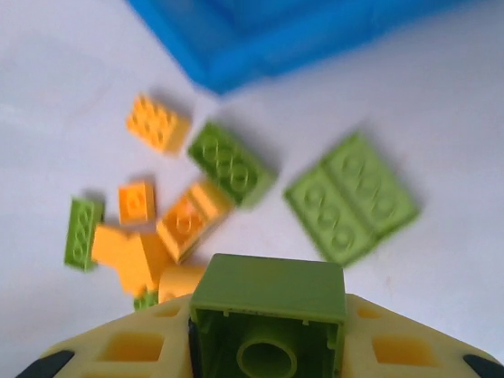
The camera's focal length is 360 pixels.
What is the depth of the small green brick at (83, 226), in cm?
33.4
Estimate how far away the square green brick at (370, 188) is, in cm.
21.7
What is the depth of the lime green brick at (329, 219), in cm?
22.6
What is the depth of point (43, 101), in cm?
38.1
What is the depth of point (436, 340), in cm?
6.8
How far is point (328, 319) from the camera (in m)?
0.069
